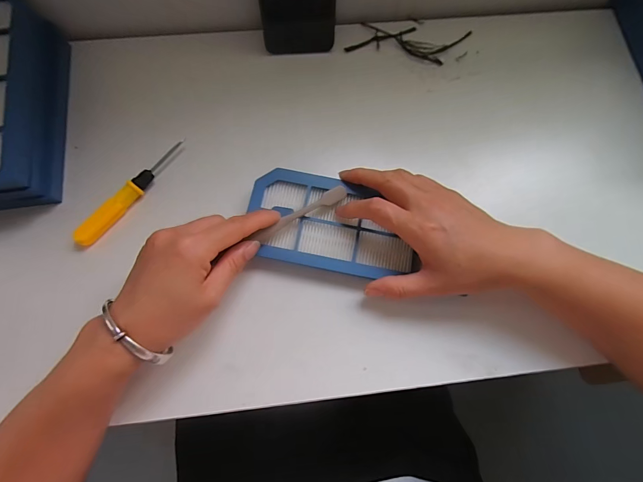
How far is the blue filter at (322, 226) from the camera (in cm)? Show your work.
Edge pixels: (246, 211), (404, 242)
Physical size parallel to the image plane ≈ 14.9 cm
Size in pixels = √((404 − 246)² + (242 − 211)²) = 161 px
Focal length ≈ 340 px
Distance from the camera = focal length × physical size / size in pixels = 340 × 14.9 / 161 = 31.5 cm
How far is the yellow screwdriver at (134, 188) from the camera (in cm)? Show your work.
Edge pixels: (75, 244), (183, 142)
Physical size parallel to the image plane ≈ 14.4 cm
Size in pixels = √((183 − 75)² + (244 − 142)²) = 149 px
Distance from the camera = focal length × physical size / size in pixels = 340 × 14.4 / 149 = 32.9 cm
